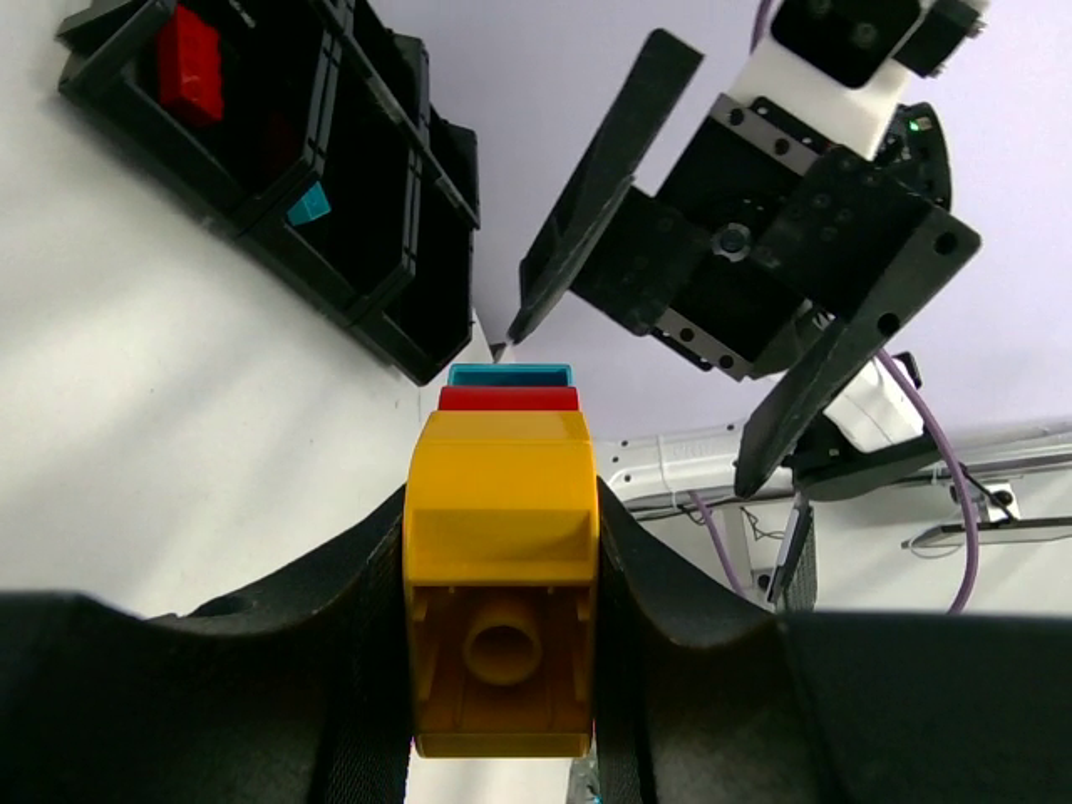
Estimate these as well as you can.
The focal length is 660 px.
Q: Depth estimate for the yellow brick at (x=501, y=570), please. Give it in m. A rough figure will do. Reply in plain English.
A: The z-distance from the camera to the yellow brick at (x=501, y=570) is 0.10 m.
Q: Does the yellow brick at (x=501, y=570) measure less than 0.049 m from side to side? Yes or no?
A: yes
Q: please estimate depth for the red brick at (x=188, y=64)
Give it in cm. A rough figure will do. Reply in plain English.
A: Looking through the camera, the red brick at (x=188, y=64) is about 41 cm away.
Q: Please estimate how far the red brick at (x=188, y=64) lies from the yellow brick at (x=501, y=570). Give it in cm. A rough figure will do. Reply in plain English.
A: Going straight from the red brick at (x=188, y=64) to the yellow brick at (x=501, y=570) covers 44 cm.
